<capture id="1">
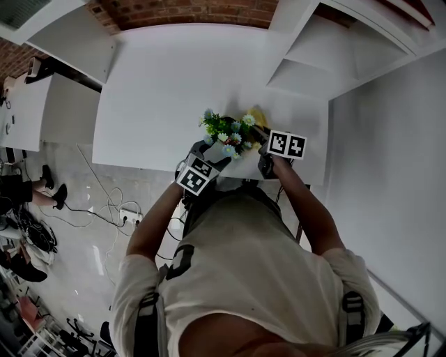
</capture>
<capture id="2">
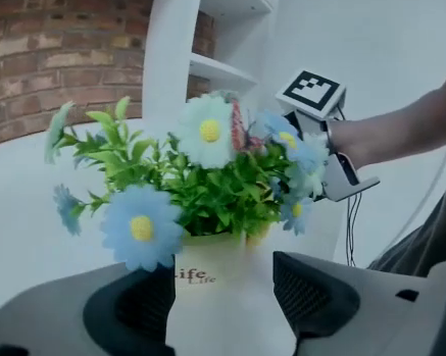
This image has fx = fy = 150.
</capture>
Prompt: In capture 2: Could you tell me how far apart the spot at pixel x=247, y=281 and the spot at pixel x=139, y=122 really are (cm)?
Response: 53cm

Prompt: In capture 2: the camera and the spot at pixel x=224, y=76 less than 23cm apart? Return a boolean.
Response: false

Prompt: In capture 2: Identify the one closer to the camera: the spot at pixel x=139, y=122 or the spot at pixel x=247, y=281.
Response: the spot at pixel x=247, y=281

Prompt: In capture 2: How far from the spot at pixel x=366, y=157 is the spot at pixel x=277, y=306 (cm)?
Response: 20cm

